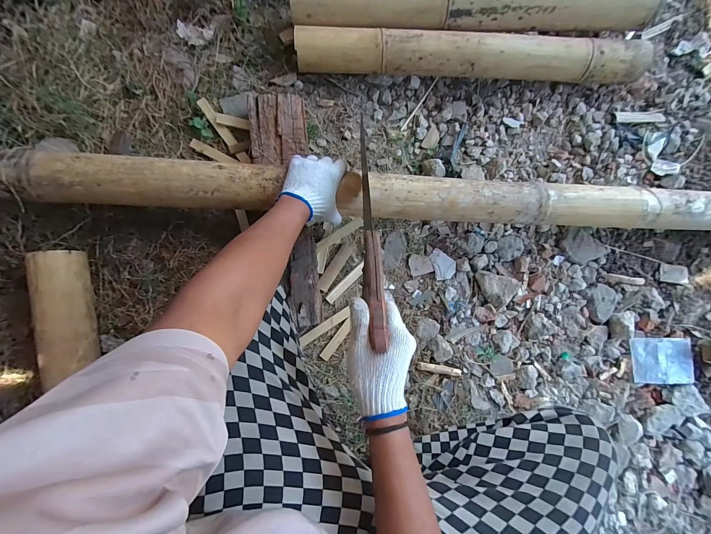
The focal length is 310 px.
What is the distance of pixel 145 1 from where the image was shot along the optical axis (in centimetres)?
68.8

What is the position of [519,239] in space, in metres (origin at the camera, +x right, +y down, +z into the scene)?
(0.394, -0.066, 0.746)

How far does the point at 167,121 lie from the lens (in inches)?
26.21

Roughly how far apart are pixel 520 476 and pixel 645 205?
0.575 m

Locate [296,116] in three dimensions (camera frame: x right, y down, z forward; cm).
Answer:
(-12.4, -31.6, 65.1)

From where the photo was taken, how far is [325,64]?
67.0 centimetres

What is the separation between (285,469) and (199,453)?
240mm

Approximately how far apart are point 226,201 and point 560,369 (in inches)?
32.33

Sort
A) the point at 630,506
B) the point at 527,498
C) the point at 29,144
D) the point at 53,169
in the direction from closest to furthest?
the point at 527,498 < the point at 53,169 < the point at 29,144 < the point at 630,506

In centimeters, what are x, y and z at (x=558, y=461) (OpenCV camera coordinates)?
(28.7, 27.4, 43.6)

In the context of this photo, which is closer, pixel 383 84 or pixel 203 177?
pixel 203 177

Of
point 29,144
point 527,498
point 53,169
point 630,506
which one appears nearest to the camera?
point 527,498

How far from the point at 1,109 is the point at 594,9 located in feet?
4.050

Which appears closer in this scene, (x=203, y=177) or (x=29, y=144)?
(x=203, y=177)

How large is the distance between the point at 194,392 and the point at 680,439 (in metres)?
1.077

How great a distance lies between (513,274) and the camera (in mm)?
745

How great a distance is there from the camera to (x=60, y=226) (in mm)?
620

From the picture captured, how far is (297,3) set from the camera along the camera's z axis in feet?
2.083

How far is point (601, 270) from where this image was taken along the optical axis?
741mm

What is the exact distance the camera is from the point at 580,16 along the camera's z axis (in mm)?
662

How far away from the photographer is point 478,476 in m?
0.439

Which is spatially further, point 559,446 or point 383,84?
point 383,84

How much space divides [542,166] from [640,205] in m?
0.216
